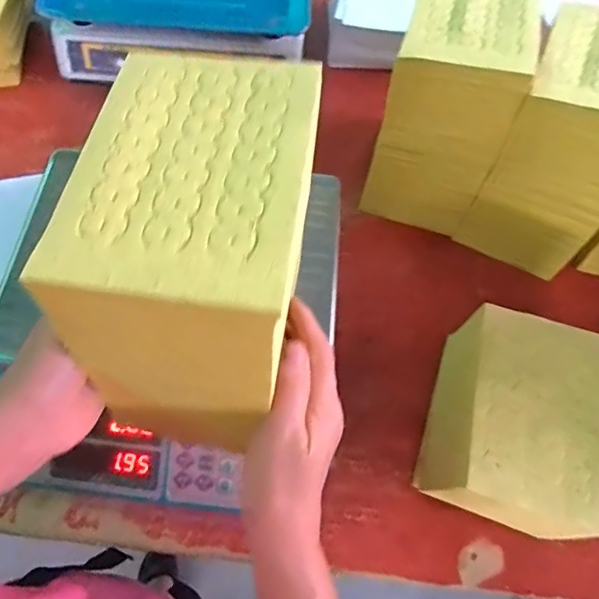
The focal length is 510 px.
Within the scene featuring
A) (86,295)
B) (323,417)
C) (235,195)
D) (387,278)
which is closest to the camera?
(86,295)

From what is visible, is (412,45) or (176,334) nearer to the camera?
(176,334)

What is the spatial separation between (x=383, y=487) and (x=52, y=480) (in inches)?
11.79

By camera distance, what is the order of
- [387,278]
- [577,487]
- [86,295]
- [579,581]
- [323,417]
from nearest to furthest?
[86,295] → [323,417] → [577,487] → [579,581] → [387,278]

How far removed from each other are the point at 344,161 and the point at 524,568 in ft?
1.539

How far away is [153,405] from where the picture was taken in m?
0.341

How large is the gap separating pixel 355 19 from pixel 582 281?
42.6cm

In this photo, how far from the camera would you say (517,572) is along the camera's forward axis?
47.6 centimetres

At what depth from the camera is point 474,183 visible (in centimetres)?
54.2

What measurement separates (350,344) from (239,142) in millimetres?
337

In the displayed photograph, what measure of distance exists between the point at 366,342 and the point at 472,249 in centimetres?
17.5

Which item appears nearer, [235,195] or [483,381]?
[235,195]

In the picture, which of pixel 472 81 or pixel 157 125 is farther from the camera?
pixel 472 81

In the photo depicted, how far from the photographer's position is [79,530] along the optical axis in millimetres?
461

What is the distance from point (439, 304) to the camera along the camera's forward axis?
584mm

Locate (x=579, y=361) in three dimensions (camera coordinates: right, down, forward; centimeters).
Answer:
(23.3, 5.0, 45.0)

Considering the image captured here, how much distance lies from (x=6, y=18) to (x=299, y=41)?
371mm

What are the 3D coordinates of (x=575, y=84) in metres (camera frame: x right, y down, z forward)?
(0.240, -0.190, 0.454)

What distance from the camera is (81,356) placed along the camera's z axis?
29.8 cm

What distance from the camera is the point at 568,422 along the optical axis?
1.422ft

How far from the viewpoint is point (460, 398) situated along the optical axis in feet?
1.507

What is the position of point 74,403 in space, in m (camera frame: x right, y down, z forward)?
(-0.139, 0.064, 0.313)

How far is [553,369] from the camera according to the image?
444 mm
